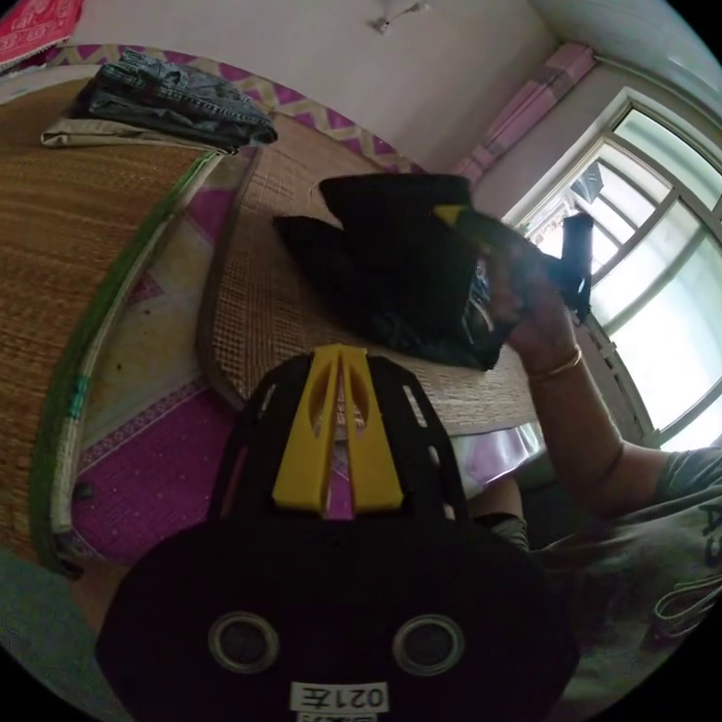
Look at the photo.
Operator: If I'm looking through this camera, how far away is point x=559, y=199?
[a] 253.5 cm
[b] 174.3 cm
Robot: b
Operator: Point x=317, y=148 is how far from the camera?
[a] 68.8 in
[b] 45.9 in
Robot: b
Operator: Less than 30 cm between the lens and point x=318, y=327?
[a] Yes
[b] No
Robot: b
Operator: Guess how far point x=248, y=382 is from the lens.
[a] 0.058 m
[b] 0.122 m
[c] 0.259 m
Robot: c
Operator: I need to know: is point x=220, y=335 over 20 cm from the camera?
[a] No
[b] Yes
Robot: b
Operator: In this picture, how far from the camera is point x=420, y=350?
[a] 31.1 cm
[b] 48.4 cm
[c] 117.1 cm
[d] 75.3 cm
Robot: b
